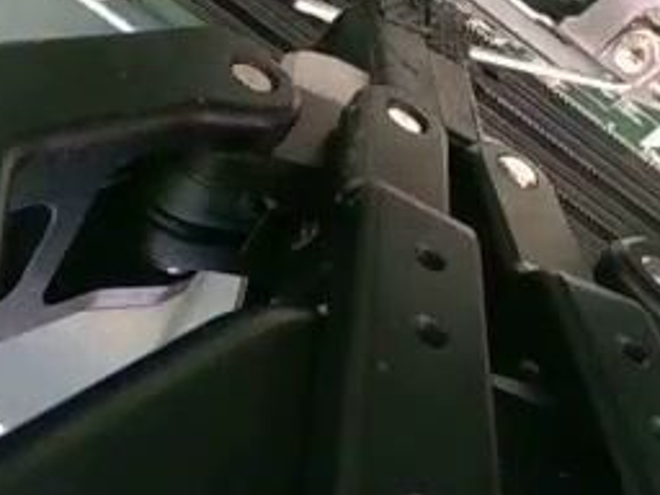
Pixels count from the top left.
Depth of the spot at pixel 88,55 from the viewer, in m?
Looks like 0.097 metres.
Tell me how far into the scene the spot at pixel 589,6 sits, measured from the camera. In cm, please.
Around 19.2 centimetres.
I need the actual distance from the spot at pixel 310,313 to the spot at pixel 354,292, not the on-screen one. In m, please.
My estimate is 0.006 metres.
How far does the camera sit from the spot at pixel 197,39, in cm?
That's 10.9 centimetres.
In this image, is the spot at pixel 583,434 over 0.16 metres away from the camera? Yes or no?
No
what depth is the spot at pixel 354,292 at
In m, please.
That's 0.085 metres.
